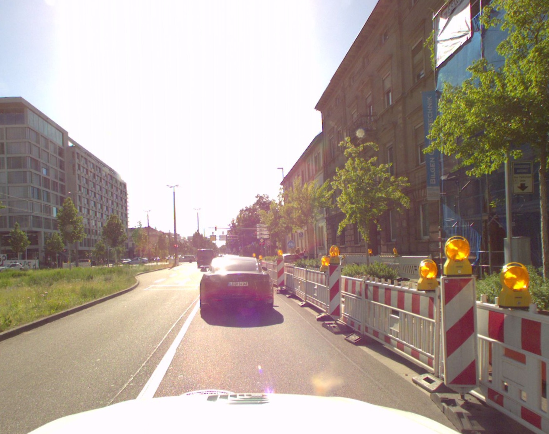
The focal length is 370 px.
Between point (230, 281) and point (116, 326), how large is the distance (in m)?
2.81

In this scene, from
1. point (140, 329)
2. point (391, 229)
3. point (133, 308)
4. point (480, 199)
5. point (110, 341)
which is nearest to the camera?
point (110, 341)

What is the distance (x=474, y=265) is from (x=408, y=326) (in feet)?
30.1

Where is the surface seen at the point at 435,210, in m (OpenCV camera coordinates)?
(7.17, -0.19, 18.04)

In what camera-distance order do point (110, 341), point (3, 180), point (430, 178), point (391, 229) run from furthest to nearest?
point (3, 180), point (391, 229), point (430, 178), point (110, 341)

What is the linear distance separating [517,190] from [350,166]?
7.57 metres

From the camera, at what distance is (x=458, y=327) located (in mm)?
3725

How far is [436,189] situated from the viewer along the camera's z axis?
14759mm

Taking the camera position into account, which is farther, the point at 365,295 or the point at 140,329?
the point at 140,329

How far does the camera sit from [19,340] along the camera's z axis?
6.10 m

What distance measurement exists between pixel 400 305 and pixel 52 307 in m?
8.91

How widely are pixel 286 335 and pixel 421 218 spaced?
14.7 meters

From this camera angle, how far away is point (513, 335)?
129 inches

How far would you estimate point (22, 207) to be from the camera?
7305 centimetres

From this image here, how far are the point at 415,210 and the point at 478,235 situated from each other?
15.5 feet

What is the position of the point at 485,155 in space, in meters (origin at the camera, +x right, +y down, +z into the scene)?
(4.39, -1.24, 8.65)

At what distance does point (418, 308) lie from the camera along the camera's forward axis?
4774 millimetres

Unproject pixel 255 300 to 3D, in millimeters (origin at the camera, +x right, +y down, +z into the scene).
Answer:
(-494, 1936, 8624)

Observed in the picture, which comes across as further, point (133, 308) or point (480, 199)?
point (480, 199)

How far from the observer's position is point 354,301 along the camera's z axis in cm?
708

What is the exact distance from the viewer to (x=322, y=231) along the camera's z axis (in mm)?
38367

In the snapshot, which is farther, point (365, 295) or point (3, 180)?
point (3, 180)

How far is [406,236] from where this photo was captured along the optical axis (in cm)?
2050
